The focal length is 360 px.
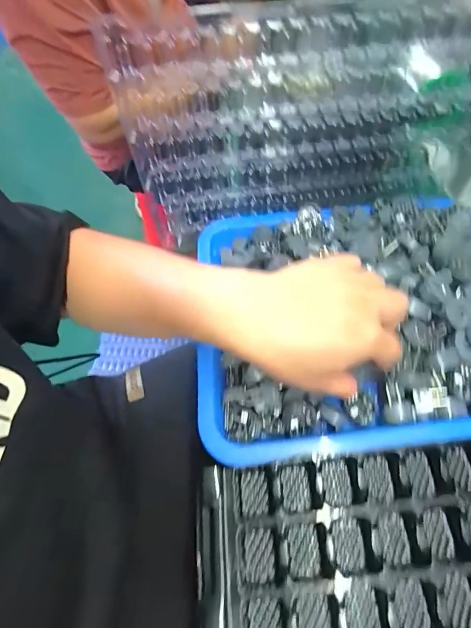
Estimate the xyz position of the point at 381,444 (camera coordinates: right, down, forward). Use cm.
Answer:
(11.3, 9.8, 28.3)

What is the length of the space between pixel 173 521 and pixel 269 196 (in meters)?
0.373

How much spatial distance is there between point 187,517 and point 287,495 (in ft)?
0.550

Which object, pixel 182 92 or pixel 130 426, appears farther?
pixel 130 426

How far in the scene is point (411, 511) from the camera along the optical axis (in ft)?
0.875

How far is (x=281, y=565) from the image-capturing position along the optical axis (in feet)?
0.860

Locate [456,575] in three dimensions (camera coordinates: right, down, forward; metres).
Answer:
(0.156, 0.180, 0.265)

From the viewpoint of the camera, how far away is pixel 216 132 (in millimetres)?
342

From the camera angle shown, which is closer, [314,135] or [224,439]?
[224,439]

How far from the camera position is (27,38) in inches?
19.09

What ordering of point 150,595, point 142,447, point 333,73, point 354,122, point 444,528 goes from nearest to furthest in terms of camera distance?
point 444,528 < point 333,73 < point 354,122 < point 150,595 < point 142,447

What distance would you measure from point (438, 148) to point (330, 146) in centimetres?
14.1

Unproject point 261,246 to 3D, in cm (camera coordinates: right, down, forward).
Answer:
(3.0, -7.8, 39.1)

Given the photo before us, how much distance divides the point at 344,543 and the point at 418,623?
61 millimetres

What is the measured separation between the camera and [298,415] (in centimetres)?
30.6

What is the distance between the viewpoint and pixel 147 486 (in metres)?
0.428

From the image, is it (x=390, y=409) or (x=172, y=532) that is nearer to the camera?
(x=390, y=409)

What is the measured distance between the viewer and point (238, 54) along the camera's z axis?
0.283 metres

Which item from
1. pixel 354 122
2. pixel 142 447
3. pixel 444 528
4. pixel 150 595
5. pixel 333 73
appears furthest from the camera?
pixel 142 447

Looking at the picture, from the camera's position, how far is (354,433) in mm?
289

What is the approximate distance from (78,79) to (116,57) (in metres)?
0.310

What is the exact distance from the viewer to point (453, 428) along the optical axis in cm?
28.4

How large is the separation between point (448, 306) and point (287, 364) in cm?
16.8
